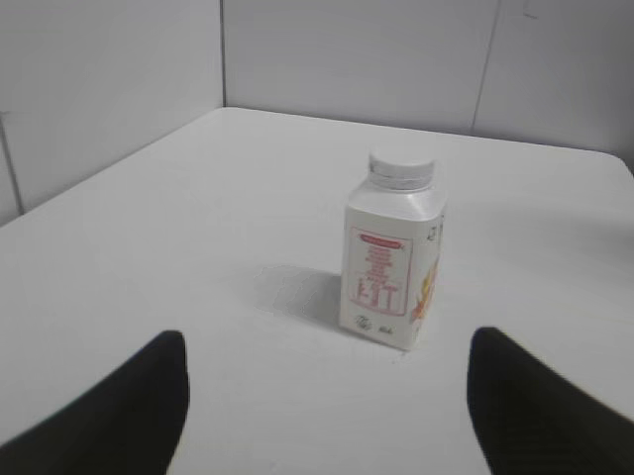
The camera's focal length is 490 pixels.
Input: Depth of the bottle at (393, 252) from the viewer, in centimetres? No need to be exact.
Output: 33 cm
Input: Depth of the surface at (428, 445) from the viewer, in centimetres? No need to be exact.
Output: 30 cm
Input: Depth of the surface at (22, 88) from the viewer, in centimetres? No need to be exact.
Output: 51 cm
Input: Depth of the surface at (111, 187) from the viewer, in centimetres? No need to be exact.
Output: 59 cm
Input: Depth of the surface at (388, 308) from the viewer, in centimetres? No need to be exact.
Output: 36 cm
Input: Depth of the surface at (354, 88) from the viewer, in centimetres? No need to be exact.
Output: 82 cm
